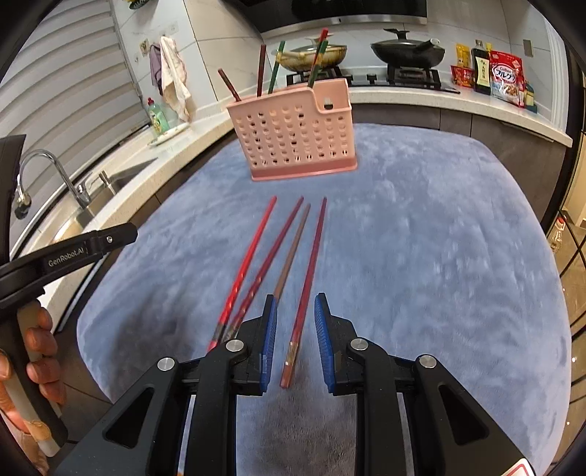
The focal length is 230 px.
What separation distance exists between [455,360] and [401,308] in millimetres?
72

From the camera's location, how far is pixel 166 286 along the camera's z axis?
259 millimetres

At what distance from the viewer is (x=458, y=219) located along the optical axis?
23.1cm

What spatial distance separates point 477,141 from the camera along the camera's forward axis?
0.370 m

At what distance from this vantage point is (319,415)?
0.137 metres

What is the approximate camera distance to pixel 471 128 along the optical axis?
1.663ft

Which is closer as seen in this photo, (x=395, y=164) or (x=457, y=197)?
(x=457, y=197)

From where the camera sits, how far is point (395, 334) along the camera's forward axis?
0.551 feet

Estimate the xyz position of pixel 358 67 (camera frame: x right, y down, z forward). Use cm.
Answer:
(34.1, -96.6, 90.8)

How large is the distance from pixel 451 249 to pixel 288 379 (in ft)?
0.686

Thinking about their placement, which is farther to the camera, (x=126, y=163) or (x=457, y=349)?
(x=126, y=163)

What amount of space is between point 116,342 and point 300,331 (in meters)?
0.247

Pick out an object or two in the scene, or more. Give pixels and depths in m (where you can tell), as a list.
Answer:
- pink perforated holder [293, 135]: 0.317 m
- blue-grey cloth [421, 227]: 0.238 m
- food packet [505, 73]

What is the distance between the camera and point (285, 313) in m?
0.205

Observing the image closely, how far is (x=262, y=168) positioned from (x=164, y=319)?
0.278m

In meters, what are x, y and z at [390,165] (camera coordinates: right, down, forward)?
(0.160, -0.135, 0.339)

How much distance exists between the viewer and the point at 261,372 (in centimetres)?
6.6

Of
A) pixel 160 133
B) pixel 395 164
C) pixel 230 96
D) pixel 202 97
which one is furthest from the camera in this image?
pixel 160 133
